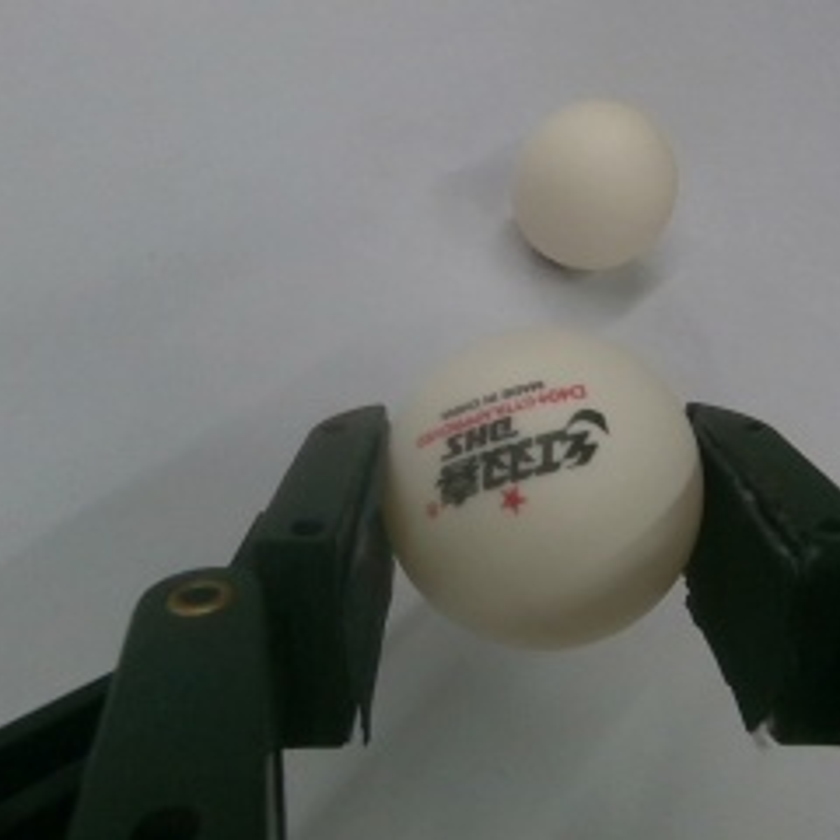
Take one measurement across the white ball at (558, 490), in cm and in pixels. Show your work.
True size ≈ 3.3 cm
Opposite edges: (393, 490), (698, 490)
Size in pixels = 698 − 393 = 305 px
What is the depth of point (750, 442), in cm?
8.5
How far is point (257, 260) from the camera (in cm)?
17.8
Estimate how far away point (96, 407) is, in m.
0.149
